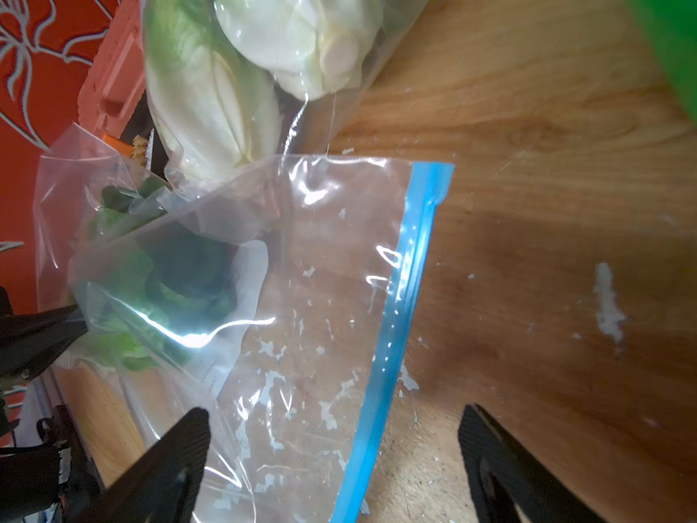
> Which of these two is further from the camera: the spot at pixel 669,89, the spot at pixel 492,31? Tell me briefly.
The spot at pixel 492,31 is the farther one.
> I want the one farther from the camera, the spot at pixel 628,490 or the spot at pixel 302,96. Tell me briefly.
The spot at pixel 302,96, I'd say.
> How far is the spot at pixel 628,490 from the spot at pixel 669,89? Tell me briefly.
roughly 14.1 centimetres
